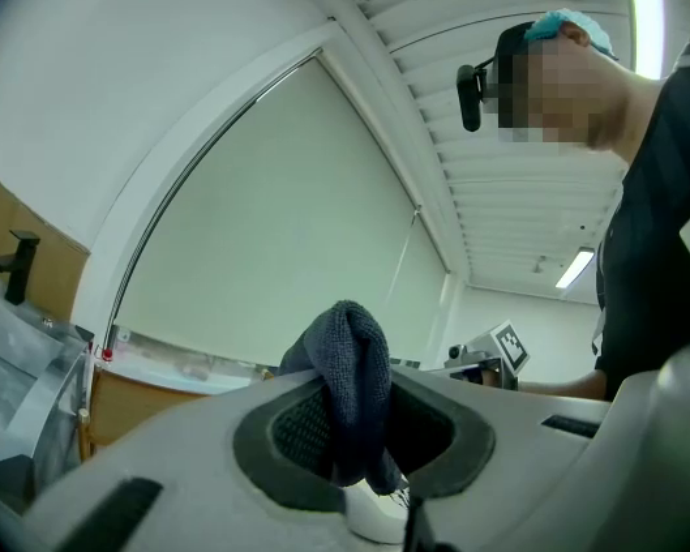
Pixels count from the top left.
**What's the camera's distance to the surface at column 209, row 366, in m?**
1.109 meters

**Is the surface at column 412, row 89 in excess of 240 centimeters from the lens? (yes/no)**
no

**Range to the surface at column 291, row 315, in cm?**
111.6 centimeters

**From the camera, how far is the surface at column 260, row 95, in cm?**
76.5 centimeters

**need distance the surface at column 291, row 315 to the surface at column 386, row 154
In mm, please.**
1538 millimeters

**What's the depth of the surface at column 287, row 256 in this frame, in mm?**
1056 millimeters

